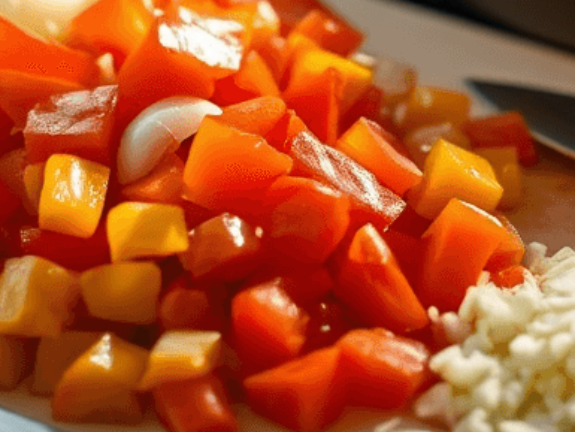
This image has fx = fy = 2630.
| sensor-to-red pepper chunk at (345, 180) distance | 613 millimeters. |
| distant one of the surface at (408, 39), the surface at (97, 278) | The surface at (408, 39). |
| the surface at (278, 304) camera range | 591 millimeters. |
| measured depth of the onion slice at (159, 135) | 611 millimeters. |
